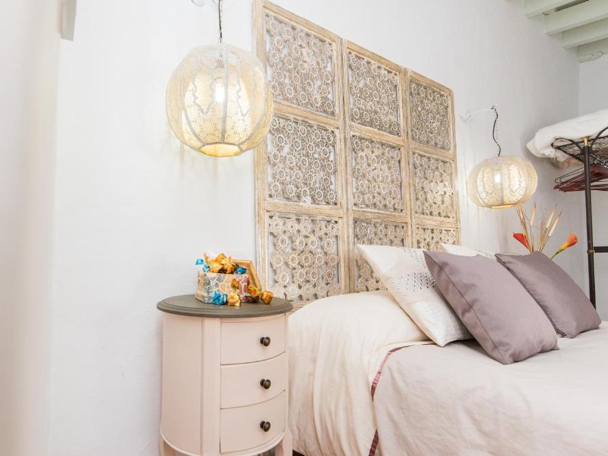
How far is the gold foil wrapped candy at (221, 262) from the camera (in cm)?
139.5
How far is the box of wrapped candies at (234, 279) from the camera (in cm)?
137.2
